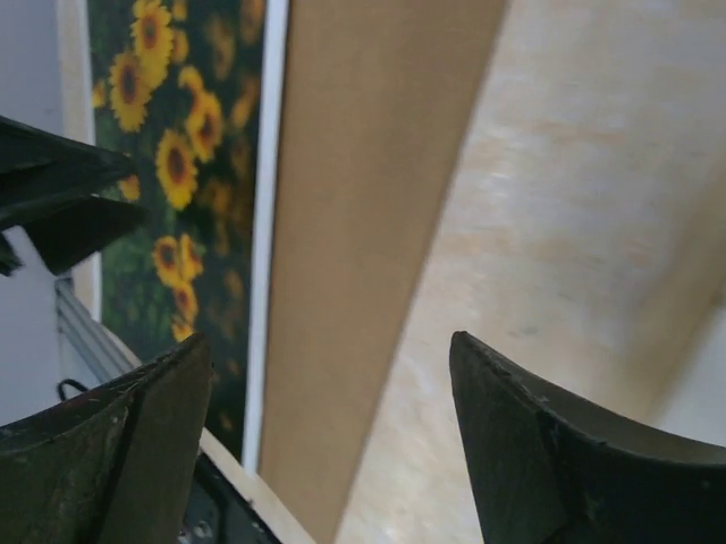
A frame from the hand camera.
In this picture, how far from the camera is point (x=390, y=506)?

Roughly 25 cm from the viewpoint.

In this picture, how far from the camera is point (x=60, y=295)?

Roughly 61 cm from the viewpoint.

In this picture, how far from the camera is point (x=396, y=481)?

Roughly 24 cm from the viewpoint.

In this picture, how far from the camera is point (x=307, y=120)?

Roughly 24 cm from the viewpoint.

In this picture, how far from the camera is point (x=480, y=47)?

Roughly 17 cm from the viewpoint.

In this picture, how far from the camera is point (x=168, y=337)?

Roughly 40 cm from the viewpoint.

